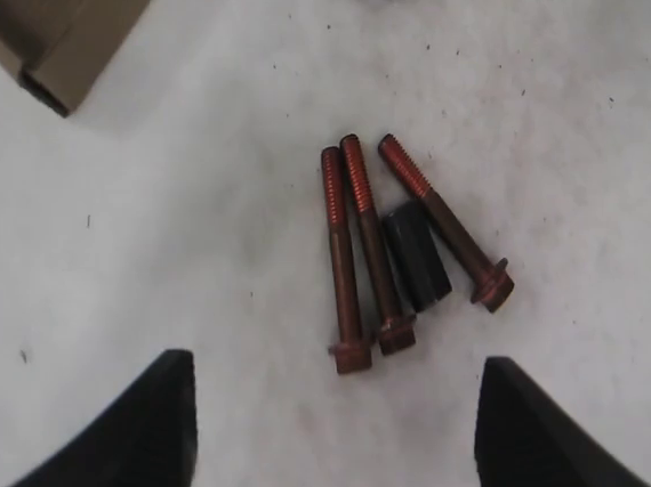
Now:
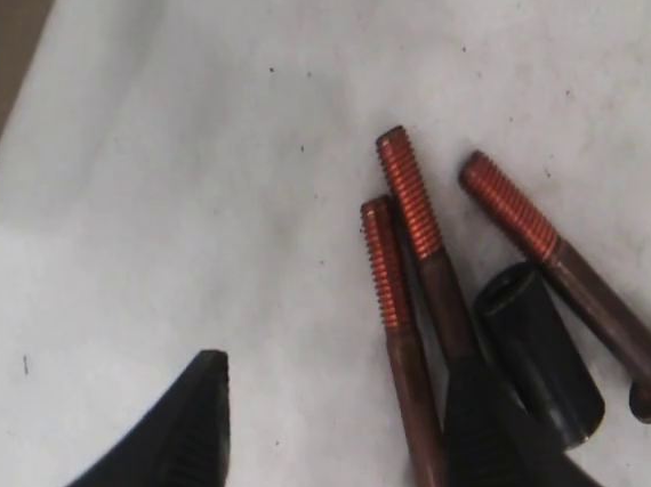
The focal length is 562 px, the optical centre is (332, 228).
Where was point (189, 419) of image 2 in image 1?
on the gripper
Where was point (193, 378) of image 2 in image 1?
on the gripper
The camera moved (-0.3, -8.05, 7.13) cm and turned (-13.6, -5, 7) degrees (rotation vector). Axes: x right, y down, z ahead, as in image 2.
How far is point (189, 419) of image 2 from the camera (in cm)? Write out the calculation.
Same point in image 1: it moves with the camera, so can't triangulate
Depth by eye: about 9.0 cm
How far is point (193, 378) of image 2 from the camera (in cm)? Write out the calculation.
Same point in image 1: it moves with the camera, so can't triangulate
Depth by eye: about 10.1 cm
